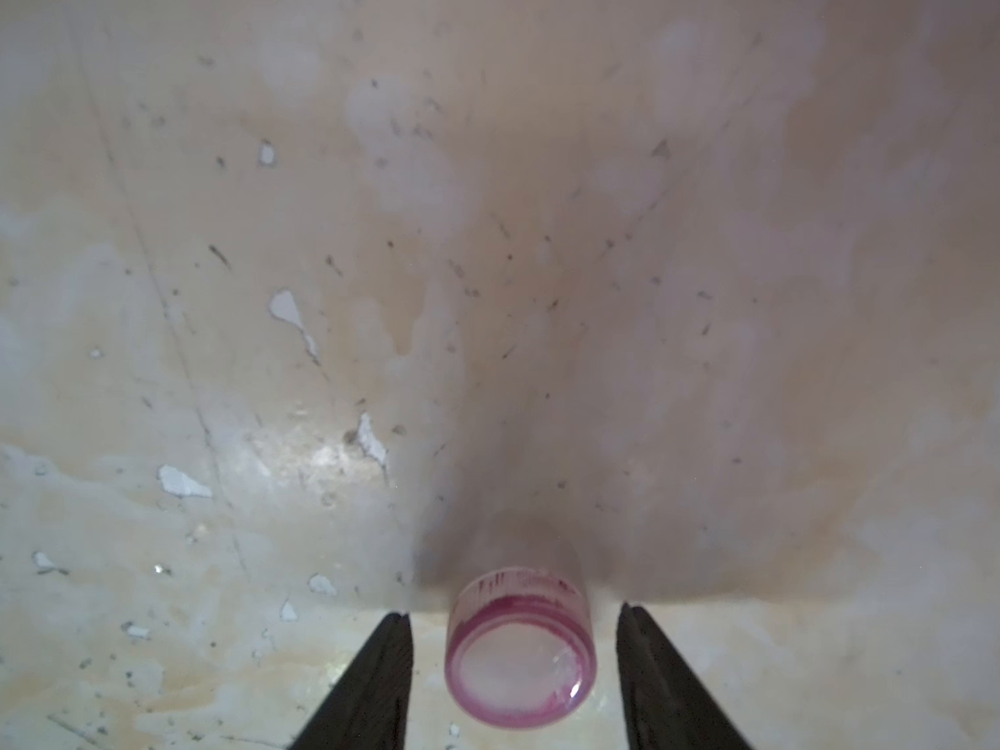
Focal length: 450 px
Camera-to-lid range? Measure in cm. 9 cm
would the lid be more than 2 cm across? Yes
